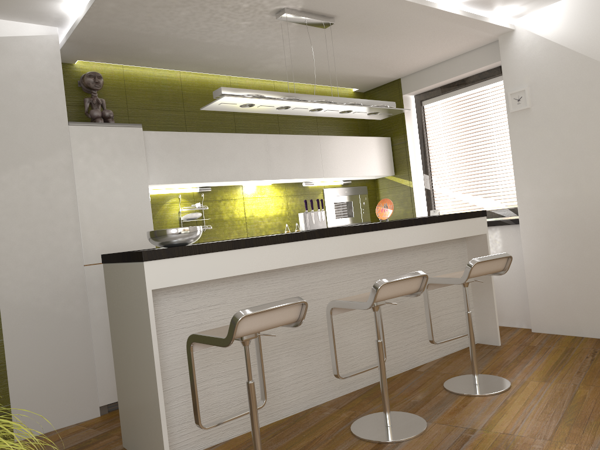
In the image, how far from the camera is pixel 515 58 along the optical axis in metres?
4.55

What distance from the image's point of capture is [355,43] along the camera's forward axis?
4.42m

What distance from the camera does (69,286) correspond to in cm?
358

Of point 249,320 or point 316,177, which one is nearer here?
point 249,320

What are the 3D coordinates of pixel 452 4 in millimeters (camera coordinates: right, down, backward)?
(1182, -1714, -4038)

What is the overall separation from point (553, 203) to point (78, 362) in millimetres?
3929

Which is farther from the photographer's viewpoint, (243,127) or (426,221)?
(243,127)

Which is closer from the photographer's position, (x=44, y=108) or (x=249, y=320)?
(x=249, y=320)

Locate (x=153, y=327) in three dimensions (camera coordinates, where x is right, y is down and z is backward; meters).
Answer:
(-0.72, 0.50, -2.54)

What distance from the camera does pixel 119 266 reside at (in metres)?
2.83

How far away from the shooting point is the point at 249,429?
10.0ft

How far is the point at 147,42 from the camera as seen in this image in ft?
12.8

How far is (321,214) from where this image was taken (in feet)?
17.8

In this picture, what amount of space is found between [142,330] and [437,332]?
8.09 ft

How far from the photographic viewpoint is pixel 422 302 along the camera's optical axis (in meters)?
4.07

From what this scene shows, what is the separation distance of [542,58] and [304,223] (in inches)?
102

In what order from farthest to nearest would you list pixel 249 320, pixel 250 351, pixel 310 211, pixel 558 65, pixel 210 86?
pixel 310 211 → pixel 210 86 → pixel 558 65 → pixel 250 351 → pixel 249 320

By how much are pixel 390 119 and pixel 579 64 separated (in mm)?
2116

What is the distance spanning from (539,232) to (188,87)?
3384mm

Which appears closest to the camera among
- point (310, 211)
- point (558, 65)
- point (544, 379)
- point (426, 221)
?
point (544, 379)

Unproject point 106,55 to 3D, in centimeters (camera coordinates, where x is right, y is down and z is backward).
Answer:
(-151, -132, -406)

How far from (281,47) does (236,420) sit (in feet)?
9.59

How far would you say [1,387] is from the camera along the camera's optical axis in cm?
329
